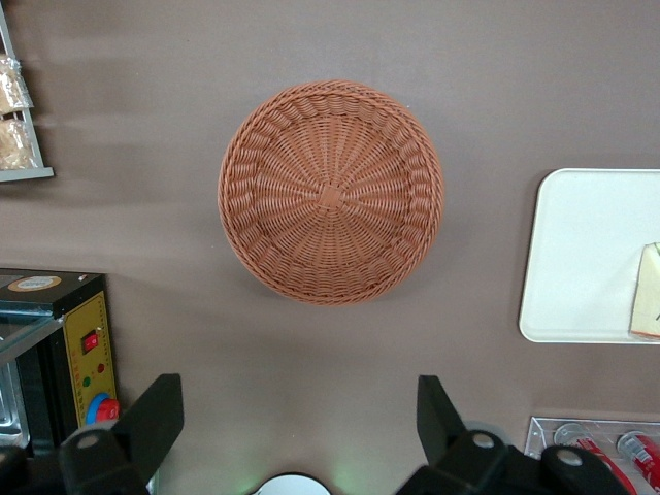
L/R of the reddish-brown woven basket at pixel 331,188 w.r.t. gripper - right
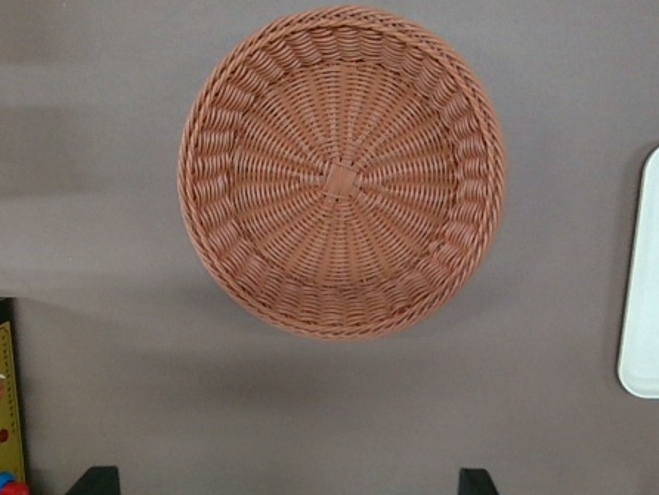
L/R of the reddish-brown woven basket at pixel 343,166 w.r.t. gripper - right
